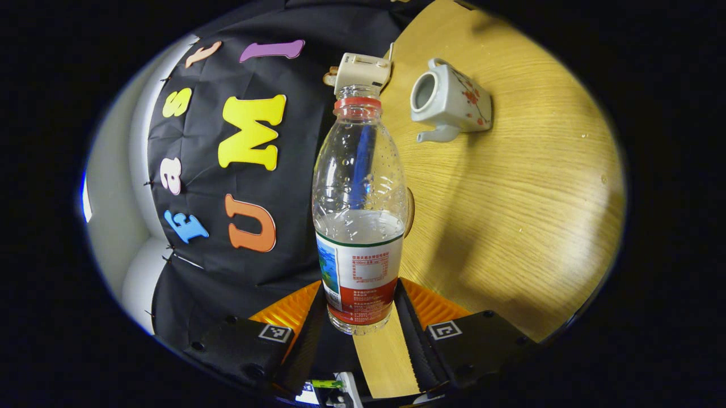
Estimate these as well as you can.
What's the depth of the point at x=279, y=115 in this frame?
53.0 centimeters
What distance separates the point at x=239, y=308 from the camera?
62.0 centimeters
Compute the depth of the point at x=329, y=342 in camera coordinates.
59.6 centimeters
For the log: distance between the point at x=239, y=308 and the point at x=329, y=342?
48.3 centimeters
Which would the camera see as farther away: the point at x=319, y=113 or the point at x=250, y=215?
The point at x=250, y=215
need distance the point at x=250, y=215 to the point at x=496, y=258
79.2 centimeters
